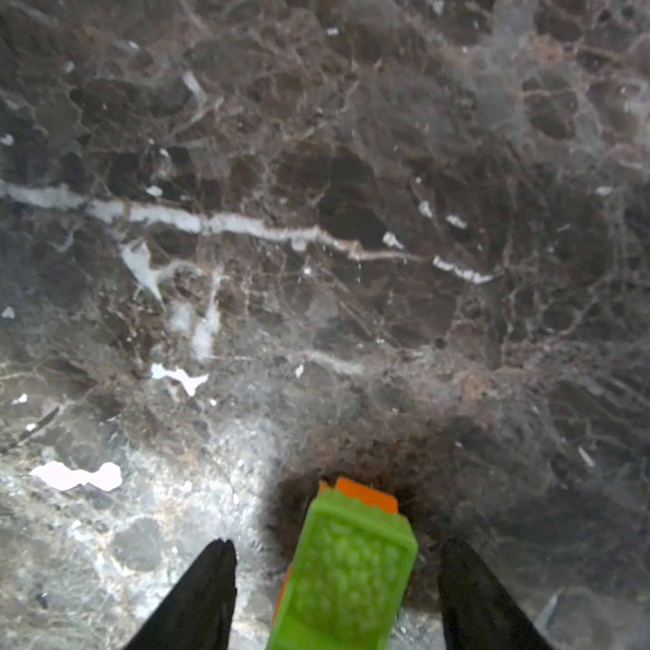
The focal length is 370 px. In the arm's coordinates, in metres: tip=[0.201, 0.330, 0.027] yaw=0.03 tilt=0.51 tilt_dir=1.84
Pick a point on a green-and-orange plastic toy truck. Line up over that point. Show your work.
Green-and-orange plastic toy truck: pixel (343, 575)
Going straight down, the gripper lands at: (333, 554)
Gap right in the image ≈ 0.004 m
Gap up in the image ≈ 0.001 m
Image right, in the arm's axes = (cos(yaw), sin(yaw)) = (cos(0.03), sin(0.03)) = (1.000, 0.030)
Image up, in the arm's axes = (-sin(yaw), cos(yaw)) = (-0.030, 1.000)
Move = gap right * image right + gap up * image up = 0.004 * (1.000, 0.030) + 0.001 * (-0.030, 1.000) = (0.004, 0.001) m
Target = tip + move = (0.201, 0.330) + (0.004, 0.001) = (0.205, 0.331) m
Distance to move = sqrt(0.004^2 + 0.001^2) = 0.004 m
Lined up before the move (within 0.02 m)? 0.004 < 0.02, so yes
